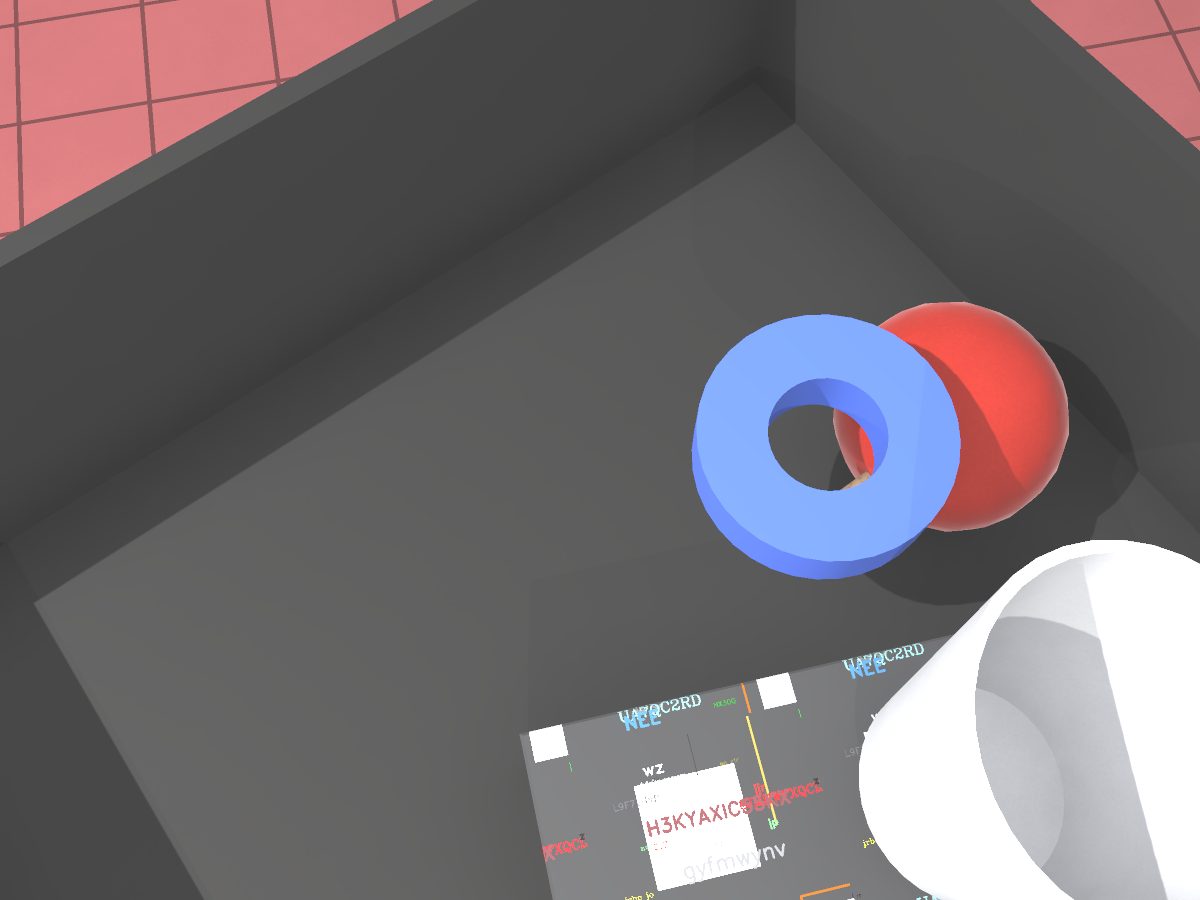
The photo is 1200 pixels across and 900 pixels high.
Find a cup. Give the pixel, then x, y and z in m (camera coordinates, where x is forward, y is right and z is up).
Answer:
(1052, 738), at (0.341, 0.122, -0.078)

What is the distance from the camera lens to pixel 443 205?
41.9 centimetres

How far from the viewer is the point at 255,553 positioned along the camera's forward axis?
41.1 centimetres

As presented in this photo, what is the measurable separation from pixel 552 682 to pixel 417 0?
283 millimetres

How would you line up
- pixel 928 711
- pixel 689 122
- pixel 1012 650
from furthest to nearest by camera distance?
pixel 689 122
pixel 1012 650
pixel 928 711

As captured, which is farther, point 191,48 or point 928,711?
point 191,48

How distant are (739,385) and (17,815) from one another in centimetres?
25.0

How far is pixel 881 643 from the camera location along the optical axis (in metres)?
0.397

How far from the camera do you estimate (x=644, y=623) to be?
0.401 m

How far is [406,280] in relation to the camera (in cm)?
44.1

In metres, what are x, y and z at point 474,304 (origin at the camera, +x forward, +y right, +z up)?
(0.447, -0.044, 0.052)

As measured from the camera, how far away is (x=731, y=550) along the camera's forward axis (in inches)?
16.14

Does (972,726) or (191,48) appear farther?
(191,48)

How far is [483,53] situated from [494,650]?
7.15 inches

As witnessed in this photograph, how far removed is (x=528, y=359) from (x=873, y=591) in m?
0.140

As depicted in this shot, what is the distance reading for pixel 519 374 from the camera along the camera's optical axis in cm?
43.6

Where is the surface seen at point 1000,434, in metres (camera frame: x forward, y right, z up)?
(0.356, 0.113, 0.004)

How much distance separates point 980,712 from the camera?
13.47 inches
